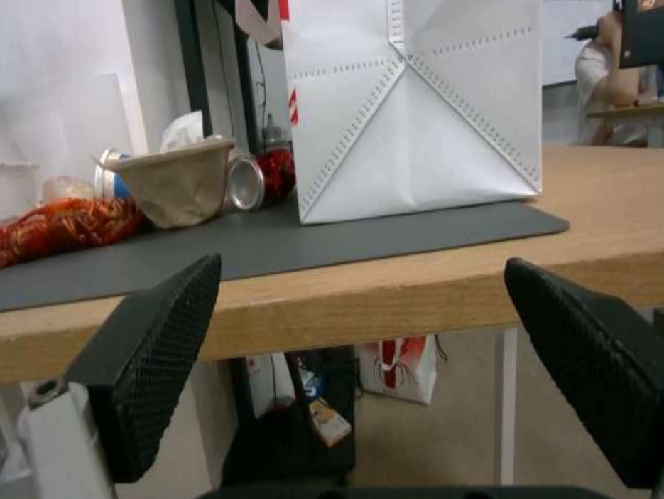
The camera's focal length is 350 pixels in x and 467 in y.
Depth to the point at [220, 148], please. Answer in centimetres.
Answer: Its depth is about 39.2 cm.
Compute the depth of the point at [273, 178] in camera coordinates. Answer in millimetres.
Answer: That's 476 mm.
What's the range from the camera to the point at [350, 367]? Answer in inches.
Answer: 57.8 in, roughly.
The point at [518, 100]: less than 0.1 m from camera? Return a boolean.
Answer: False
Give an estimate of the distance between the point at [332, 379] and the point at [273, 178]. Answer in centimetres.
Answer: Approximately 103.7 cm.
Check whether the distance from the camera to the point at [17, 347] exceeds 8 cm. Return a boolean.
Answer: True
